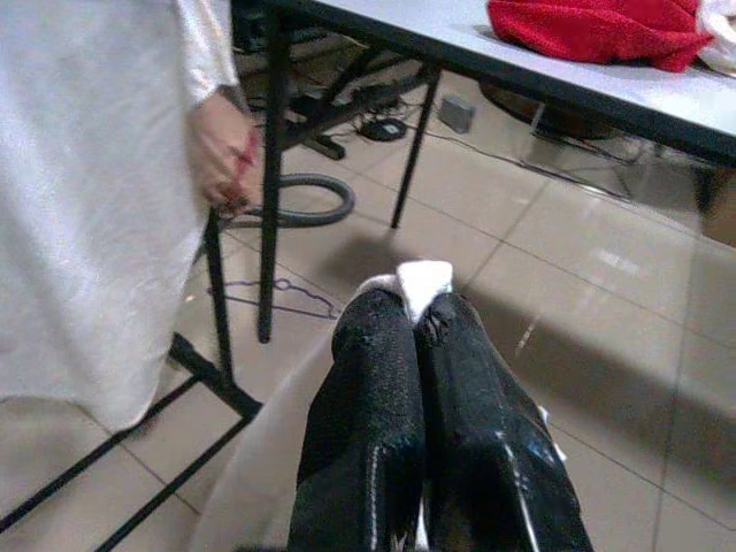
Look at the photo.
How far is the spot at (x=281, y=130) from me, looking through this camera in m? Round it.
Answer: 0.74 m
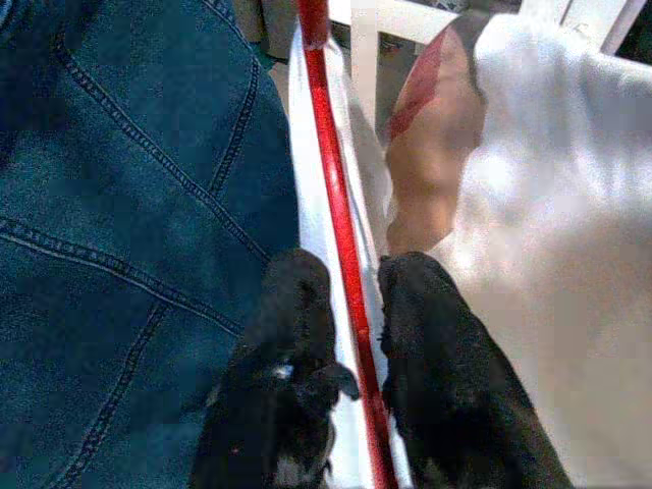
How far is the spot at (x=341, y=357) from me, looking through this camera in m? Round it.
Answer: 0.09 m
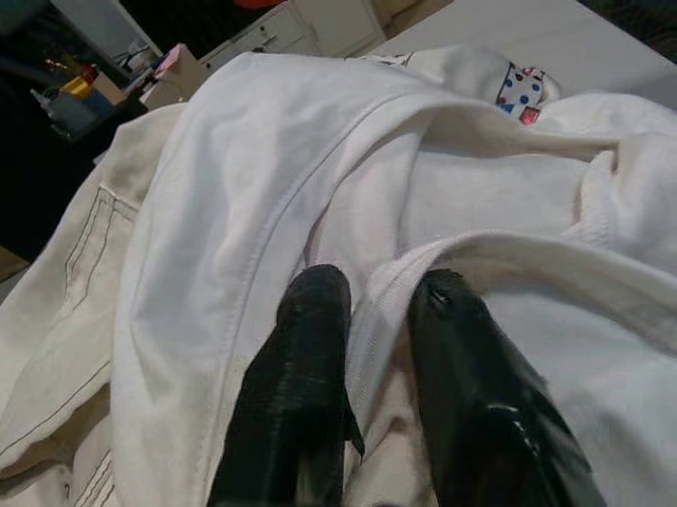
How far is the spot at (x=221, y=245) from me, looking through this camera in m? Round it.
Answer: 0.13 m
